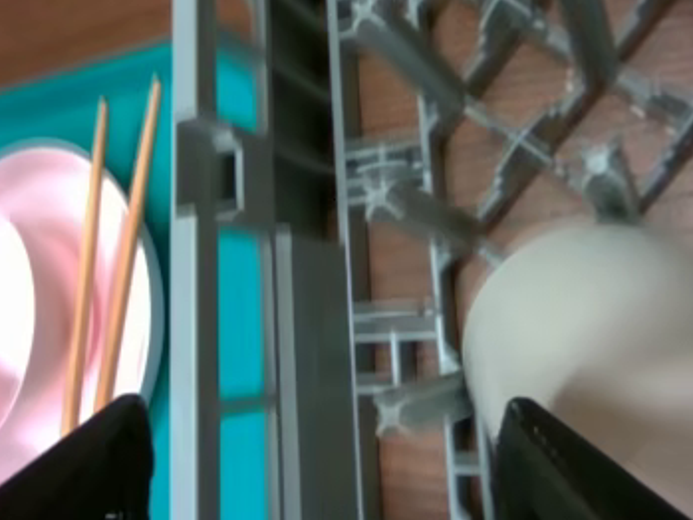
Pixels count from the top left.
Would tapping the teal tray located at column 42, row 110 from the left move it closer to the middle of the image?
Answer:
Yes.
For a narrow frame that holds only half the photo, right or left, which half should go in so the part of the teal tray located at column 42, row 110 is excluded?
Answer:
Right.
